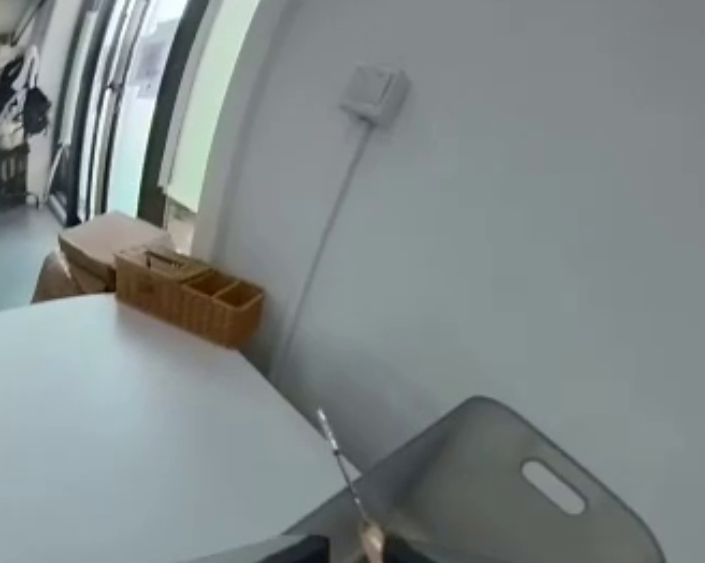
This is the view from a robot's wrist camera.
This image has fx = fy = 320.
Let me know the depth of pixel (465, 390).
Close to 46.9 centimeters.
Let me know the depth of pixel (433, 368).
Close to 49.9 centimeters.
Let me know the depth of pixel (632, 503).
Close to 31.6 centimeters.
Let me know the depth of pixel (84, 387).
Close to 39.1 centimeters.
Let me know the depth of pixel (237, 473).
Close to 36.1 centimeters.
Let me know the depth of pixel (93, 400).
Close to 37.7 centimeters.
